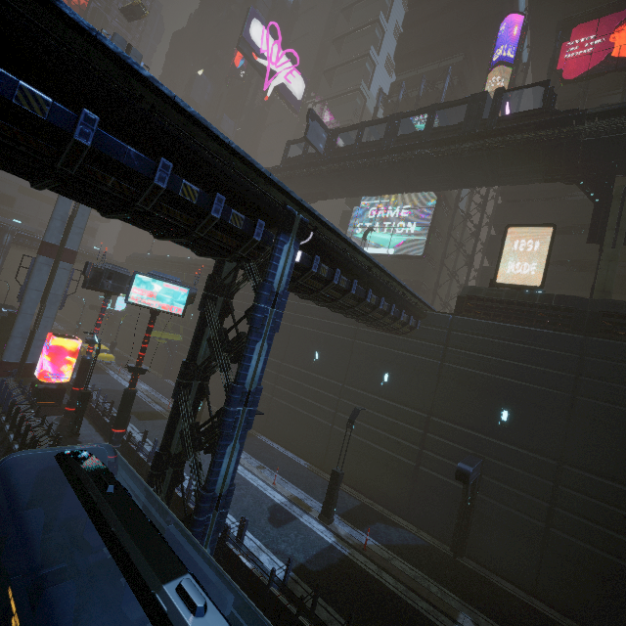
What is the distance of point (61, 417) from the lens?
1820 cm

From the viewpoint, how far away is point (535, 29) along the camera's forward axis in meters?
33.3

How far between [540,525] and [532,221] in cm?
2289

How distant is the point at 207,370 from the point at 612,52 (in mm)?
37499

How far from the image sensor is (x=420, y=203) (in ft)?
107

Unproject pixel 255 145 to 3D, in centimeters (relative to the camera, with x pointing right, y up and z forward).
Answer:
(-1235, 3621, 6756)

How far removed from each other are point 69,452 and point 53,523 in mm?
2106

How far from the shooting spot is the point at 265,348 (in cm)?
933

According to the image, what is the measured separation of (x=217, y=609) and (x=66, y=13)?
8.09m

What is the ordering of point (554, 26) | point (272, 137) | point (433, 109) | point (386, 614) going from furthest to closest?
1. point (272, 137)
2. point (554, 26)
3. point (433, 109)
4. point (386, 614)

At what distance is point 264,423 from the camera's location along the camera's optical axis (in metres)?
25.2

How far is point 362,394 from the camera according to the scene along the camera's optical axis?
2059 centimetres

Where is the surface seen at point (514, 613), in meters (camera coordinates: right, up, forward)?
(8.09, -12.05, 12.54)

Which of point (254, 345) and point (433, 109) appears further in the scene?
point (433, 109)

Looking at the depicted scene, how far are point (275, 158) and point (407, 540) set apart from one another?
191 ft

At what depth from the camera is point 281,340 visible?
85.7ft

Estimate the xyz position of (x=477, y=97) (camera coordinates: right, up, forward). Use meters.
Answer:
(11.09, 14.51, 21.06)

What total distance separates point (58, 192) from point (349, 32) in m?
64.9

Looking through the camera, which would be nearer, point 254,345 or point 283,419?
point 254,345

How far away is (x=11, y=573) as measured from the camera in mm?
5121

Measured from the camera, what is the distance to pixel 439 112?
24203mm

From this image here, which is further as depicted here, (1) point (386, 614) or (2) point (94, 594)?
(1) point (386, 614)

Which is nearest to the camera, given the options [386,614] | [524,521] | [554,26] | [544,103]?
[386,614]
